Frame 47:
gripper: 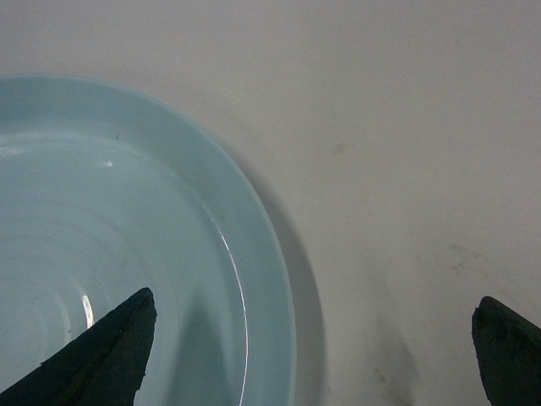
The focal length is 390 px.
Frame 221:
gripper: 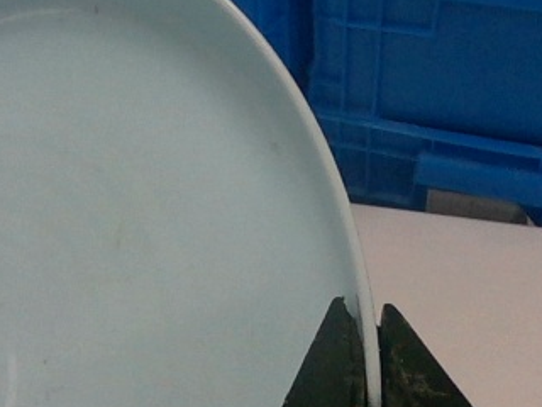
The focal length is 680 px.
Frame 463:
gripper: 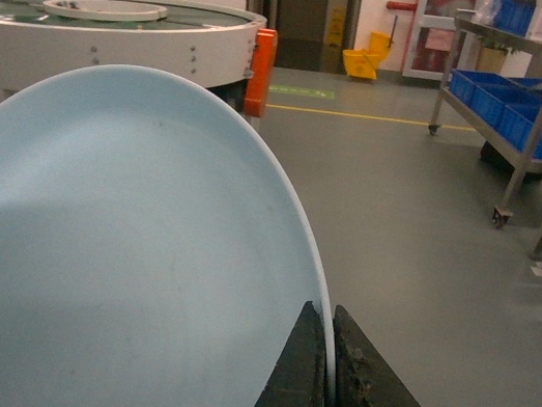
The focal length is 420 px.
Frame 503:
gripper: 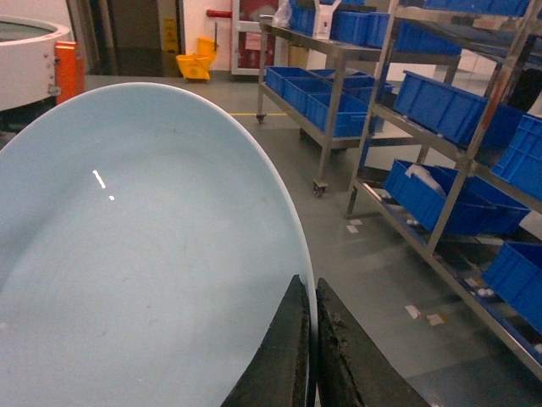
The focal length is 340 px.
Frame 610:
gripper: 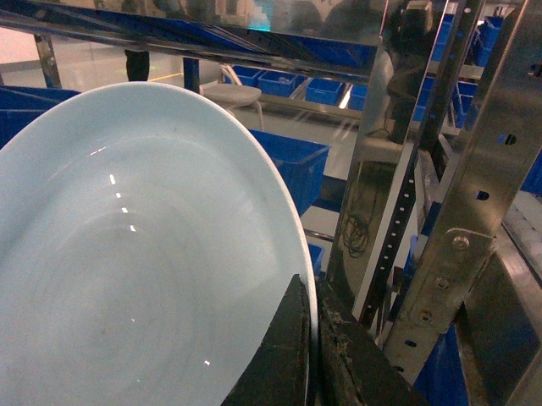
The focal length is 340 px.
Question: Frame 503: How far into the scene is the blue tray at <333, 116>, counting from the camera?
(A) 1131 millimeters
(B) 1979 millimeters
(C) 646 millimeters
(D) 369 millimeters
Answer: B

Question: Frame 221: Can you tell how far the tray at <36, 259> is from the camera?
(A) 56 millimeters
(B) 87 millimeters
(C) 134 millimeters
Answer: C

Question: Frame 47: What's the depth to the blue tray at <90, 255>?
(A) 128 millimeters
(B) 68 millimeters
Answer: A

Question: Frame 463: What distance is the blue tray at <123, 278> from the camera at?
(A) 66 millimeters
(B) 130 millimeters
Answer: B

